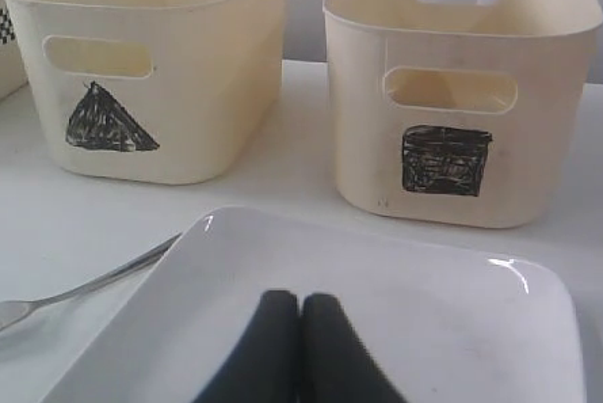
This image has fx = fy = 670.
Question: Suppose you drive the end effector forward by 40 cm. Would you still come up short of the white square plate at x=437, y=308? Yes or no?
Answer: no

Question: From the jaws, how far left or right is the white square plate at x=437, y=308 in cm?
Answer: 8 cm right

